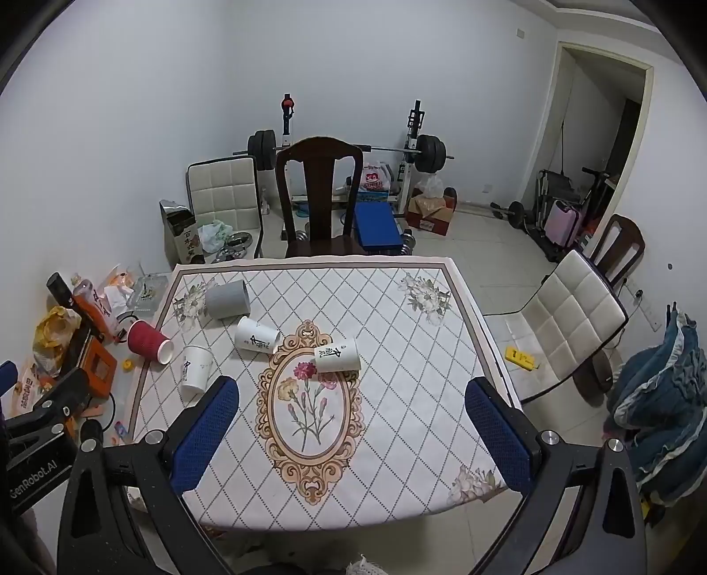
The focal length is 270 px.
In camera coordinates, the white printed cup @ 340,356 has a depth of 52 cm.
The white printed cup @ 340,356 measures 6 cm across.
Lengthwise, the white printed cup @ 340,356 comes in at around 9 cm.
